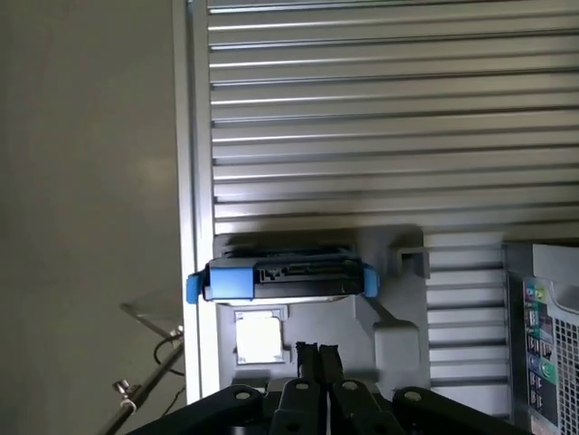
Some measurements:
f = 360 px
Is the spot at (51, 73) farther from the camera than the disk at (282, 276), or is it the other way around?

the spot at (51, 73)

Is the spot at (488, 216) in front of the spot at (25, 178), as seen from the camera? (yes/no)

yes

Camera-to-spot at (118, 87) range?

approx. 1.25 m

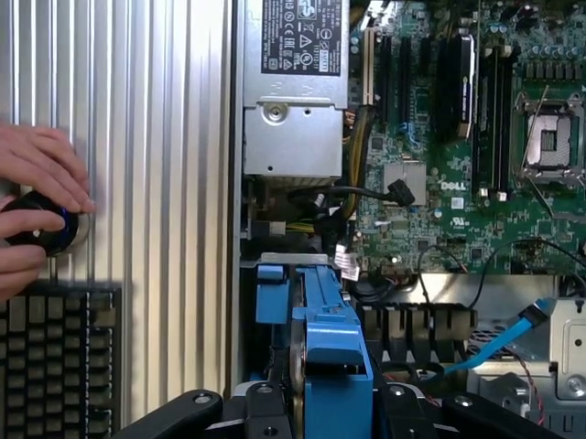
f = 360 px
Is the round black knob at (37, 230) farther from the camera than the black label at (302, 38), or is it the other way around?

the round black knob

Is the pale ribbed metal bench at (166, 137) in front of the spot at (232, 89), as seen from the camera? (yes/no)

no

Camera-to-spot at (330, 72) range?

approx. 0.23 m

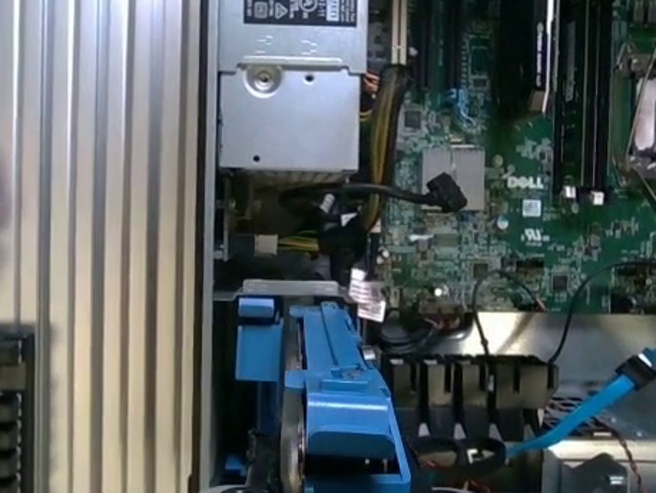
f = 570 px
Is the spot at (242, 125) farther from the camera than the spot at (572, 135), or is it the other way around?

the spot at (572, 135)

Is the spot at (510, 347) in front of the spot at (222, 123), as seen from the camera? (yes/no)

no

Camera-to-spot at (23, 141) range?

approx. 0.40 m

